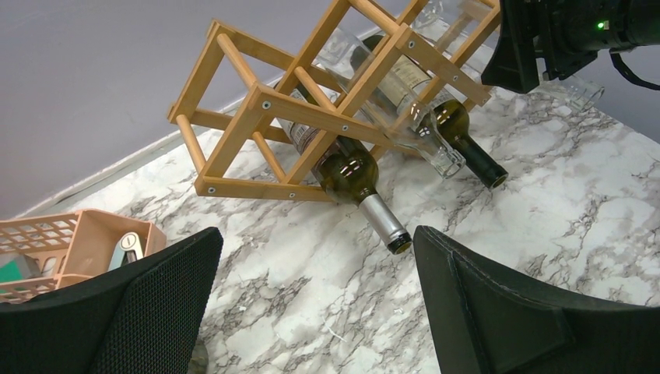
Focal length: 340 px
- which one is more distant pixel (639, 130) or pixel (368, 112)
- pixel (639, 130)
- please estimate depth for pixel (501, 308)
- 3.0 inches
- How much larger is the depth of pixel (405, 97) than that of pixel (482, 276)?
- 11.3 inches
- Compared with pixel (57, 216), is pixel (251, 23) closer to the camera?
- nope
